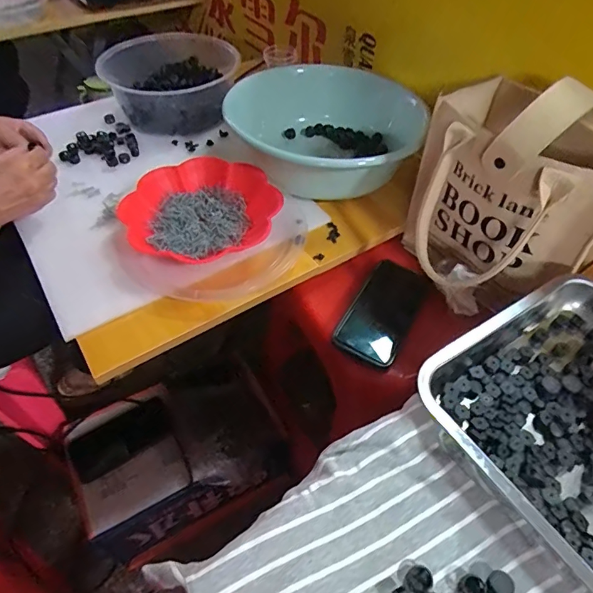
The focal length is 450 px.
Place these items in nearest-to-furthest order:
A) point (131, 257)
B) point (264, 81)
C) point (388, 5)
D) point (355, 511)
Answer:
1. point (355, 511)
2. point (131, 257)
3. point (264, 81)
4. point (388, 5)

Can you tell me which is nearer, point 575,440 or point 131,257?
point 575,440

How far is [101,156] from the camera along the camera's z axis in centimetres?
72.0

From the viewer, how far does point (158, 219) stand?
599mm

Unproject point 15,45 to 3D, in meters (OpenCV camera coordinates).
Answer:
(-0.652, -0.584, 1.047)

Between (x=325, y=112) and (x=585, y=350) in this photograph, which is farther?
(x=325, y=112)

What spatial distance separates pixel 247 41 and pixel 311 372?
781 millimetres

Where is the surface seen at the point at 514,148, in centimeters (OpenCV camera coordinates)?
(21.3, -14.5, 44.0)

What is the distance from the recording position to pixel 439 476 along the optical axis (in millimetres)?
374

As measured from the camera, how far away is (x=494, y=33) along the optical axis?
4.236 ft

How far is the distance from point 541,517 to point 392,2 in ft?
4.388

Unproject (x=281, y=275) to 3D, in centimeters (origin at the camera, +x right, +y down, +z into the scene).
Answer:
(-1.9, -2.7, 56.9)

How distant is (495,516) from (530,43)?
1396 millimetres

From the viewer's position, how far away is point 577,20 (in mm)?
1242

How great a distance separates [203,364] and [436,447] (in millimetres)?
533

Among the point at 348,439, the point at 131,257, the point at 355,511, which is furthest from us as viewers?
the point at 131,257

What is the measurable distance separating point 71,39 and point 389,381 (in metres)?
1.166

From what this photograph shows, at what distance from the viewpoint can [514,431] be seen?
0.388m

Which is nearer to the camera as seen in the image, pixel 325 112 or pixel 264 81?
pixel 264 81

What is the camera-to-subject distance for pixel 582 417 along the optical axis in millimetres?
394

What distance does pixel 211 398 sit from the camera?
2.528ft

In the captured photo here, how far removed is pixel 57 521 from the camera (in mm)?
829

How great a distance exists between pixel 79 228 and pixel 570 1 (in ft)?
4.642
